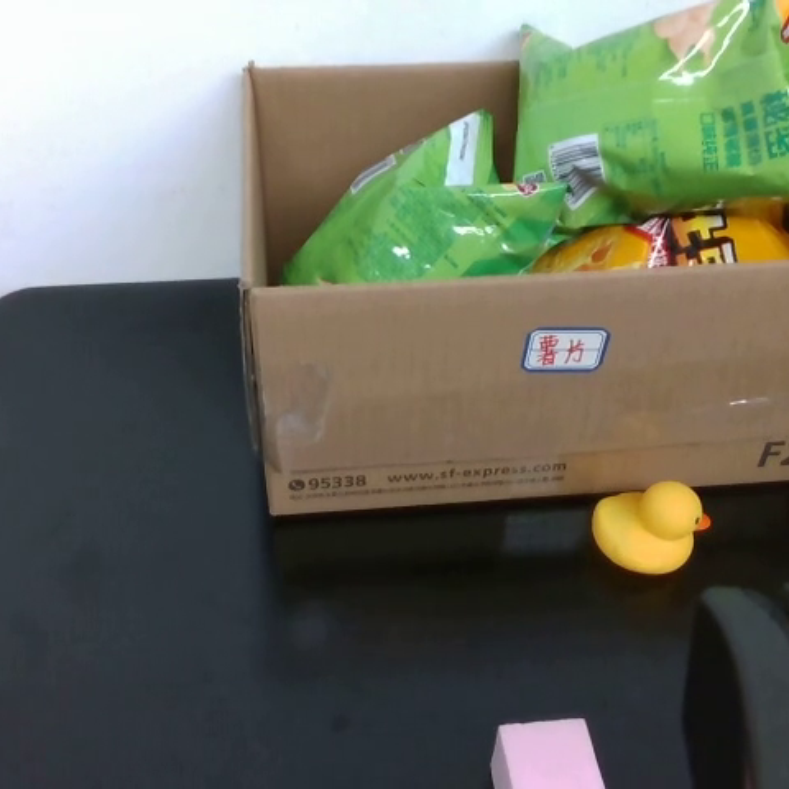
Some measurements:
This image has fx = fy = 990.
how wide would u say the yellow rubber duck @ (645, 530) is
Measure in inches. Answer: 2.1 in
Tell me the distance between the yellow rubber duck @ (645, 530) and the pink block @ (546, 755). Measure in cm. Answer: 14.1 cm
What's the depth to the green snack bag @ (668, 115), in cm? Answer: 47.5 cm
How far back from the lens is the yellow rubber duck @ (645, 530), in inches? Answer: 19.6 in
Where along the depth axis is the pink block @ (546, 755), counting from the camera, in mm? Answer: 400 mm
